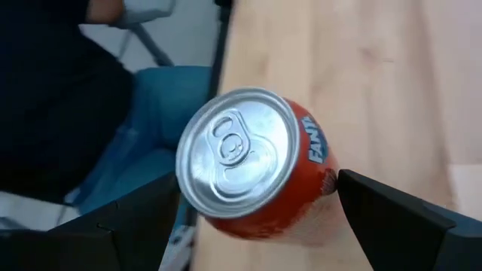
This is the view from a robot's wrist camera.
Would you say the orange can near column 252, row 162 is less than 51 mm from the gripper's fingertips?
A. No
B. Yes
B
